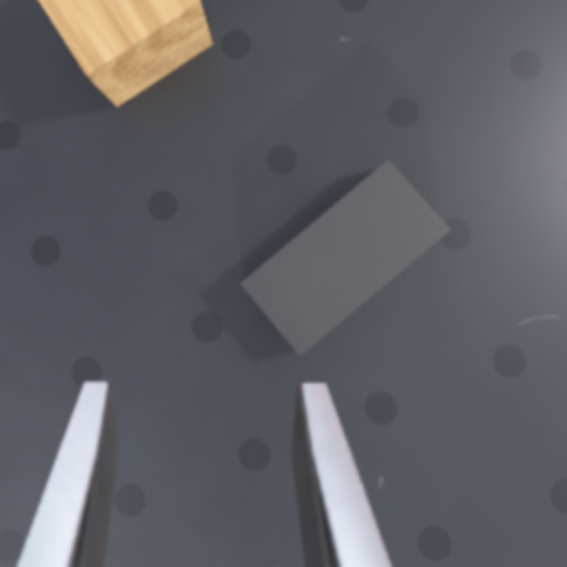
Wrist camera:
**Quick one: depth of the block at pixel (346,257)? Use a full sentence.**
The camera depth at the block at pixel (346,257) is 0.247 metres.

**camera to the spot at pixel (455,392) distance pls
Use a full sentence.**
The spot at pixel (455,392) lies at roughly 0.269 metres from the camera.

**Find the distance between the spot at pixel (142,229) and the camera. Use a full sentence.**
In camera coordinates, the spot at pixel (142,229) has a depth of 0.267 metres.

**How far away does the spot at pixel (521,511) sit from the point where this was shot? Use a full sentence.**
From where the picture was taken, the spot at pixel (521,511) is about 0.270 metres away.

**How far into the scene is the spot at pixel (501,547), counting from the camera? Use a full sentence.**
The distance from the camera to the spot at pixel (501,547) is 0.270 metres.

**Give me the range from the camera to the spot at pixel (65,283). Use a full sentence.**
Relative to the camera, the spot at pixel (65,283) sits at a depth of 0.267 metres.

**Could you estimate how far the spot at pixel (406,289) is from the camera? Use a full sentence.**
The depth of the spot at pixel (406,289) is 0.268 metres.

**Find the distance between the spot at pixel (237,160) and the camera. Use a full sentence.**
The camera sees the spot at pixel (237,160) at a depth of 0.267 metres.

